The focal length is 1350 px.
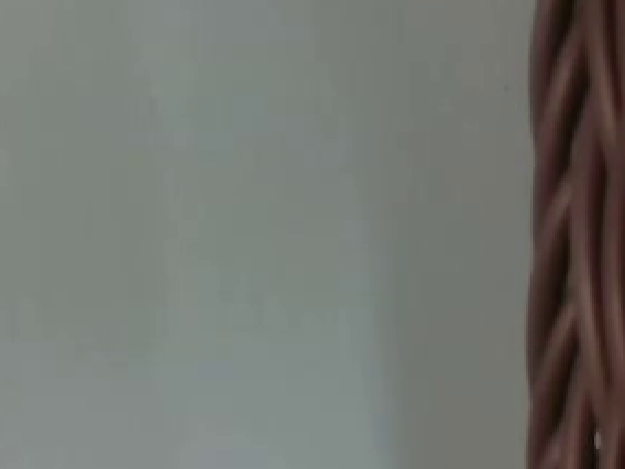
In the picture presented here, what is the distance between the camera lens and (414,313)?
266mm

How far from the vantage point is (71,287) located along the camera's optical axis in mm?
233

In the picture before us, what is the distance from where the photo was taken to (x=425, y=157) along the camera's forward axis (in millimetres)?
267

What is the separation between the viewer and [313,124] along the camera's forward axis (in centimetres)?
25.6

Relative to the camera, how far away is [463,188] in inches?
10.68

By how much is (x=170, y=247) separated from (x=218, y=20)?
0.04 meters

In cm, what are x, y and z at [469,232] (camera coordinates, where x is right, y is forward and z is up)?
(3.1, 27.2, 0.0)

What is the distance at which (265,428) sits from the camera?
0.25 m

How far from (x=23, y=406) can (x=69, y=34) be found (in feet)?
0.21

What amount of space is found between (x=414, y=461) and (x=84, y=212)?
3.29 inches

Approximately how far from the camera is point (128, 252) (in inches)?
9.39

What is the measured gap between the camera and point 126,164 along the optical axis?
23.9cm

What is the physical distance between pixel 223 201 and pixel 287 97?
0.02 meters

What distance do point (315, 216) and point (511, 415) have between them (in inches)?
2.37

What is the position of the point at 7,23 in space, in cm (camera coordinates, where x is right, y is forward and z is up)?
(-5.2, 22.9, 3.6)

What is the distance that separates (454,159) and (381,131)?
0.057 ft

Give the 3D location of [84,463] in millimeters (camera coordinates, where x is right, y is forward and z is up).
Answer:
(-40, 234, -40)

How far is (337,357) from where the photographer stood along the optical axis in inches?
10.17
